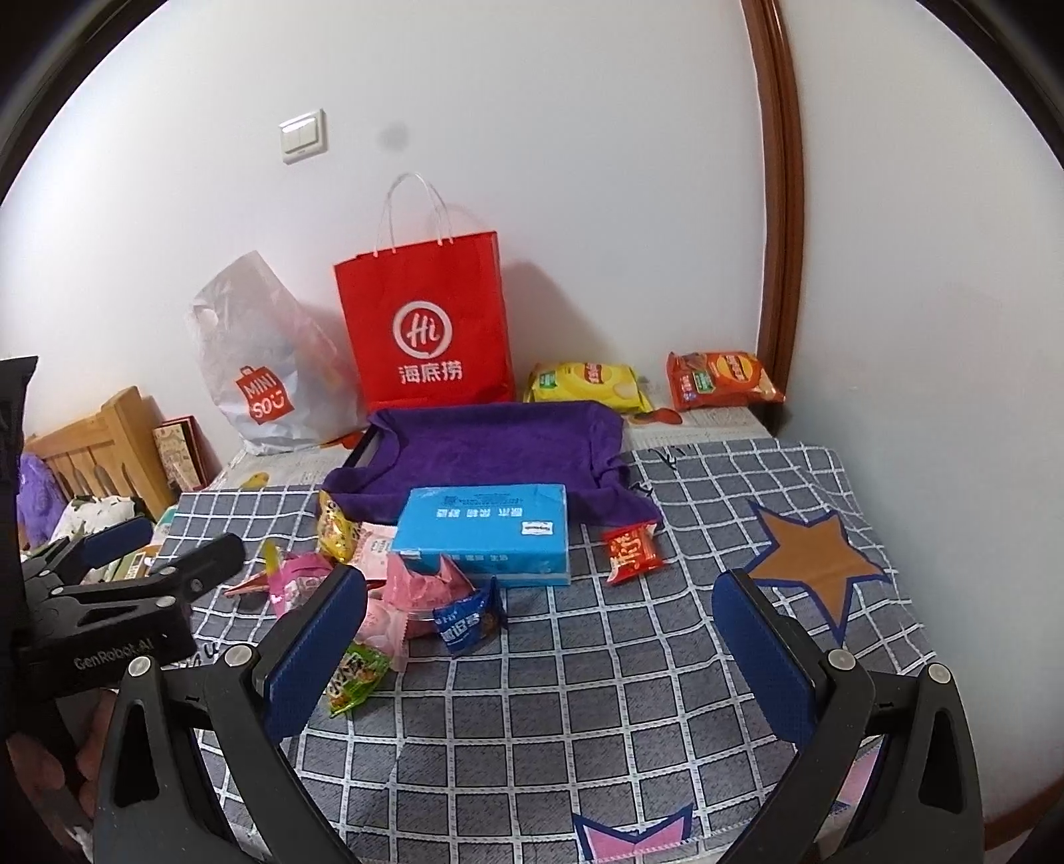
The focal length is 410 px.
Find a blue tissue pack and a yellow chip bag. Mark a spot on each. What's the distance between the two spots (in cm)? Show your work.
Blue tissue pack: pixel (507, 532), depth ≈ 34.2 cm
Yellow chip bag: pixel (566, 382), depth ≈ 61.2 cm
Gap across the image ≈ 18.6 cm
Depth gap = 61.2 - 34.2 = 27.0 cm
Distance = √(gap across the image² + depth gap²) = √(18.6² + 27.0²) = 32.8 cm
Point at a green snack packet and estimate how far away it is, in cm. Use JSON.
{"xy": [364, 664], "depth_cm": 25.9}
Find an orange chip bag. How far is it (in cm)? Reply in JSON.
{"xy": [722, 379], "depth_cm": 61.3}
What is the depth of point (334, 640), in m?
0.09
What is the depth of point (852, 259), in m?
0.41
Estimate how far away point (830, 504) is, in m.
0.41
